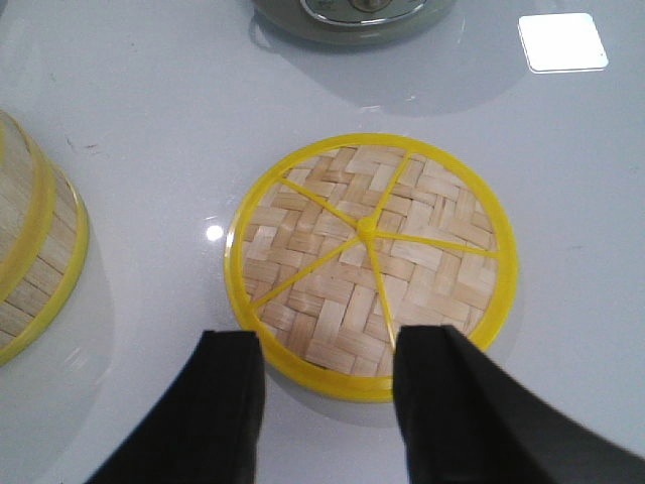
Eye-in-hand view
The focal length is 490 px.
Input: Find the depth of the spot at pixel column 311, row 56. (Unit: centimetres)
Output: It's 51.1 cm away.
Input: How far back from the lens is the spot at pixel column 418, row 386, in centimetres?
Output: I'd estimate 8.9 cm.
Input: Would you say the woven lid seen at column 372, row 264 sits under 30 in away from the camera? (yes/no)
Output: Yes
